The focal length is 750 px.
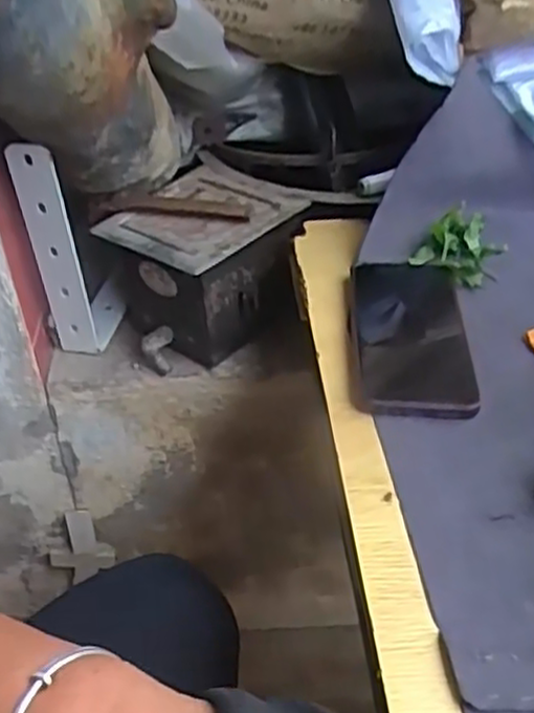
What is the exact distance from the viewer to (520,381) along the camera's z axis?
0.523 metres

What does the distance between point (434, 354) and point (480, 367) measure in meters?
0.340

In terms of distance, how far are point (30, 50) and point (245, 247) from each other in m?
0.245

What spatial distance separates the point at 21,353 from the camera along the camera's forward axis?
63.8 centimetres

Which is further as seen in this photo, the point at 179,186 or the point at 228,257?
the point at 179,186

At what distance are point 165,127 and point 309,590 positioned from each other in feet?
1.737

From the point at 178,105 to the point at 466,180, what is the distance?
265 mm

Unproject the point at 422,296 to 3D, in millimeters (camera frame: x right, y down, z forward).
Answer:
(148, -54, 762)

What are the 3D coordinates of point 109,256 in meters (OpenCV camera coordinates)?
(-0.146, -0.089, 0.704)

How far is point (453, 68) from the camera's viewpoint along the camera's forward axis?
637 mm

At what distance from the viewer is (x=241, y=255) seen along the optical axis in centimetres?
63.7

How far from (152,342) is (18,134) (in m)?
0.201

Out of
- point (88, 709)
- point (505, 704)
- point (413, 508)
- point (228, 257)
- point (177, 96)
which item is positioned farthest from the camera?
point (177, 96)

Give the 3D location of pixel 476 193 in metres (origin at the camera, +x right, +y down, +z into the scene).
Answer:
(0.176, -0.134, 0.686)

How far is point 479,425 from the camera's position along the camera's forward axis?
0.478 metres

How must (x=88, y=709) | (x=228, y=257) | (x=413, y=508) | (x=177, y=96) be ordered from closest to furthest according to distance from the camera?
1. (x=88, y=709)
2. (x=413, y=508)
3. (x=228, y=257)
4. (x=177, y=96)

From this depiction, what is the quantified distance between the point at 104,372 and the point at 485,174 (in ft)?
1.222

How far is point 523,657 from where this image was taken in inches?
13.82

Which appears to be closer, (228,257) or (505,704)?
(505,704)

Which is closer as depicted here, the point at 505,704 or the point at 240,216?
the point at 505,704

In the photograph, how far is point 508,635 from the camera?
36.0 cm

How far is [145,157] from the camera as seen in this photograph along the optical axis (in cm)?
63.3

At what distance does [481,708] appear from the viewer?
1.081 ft
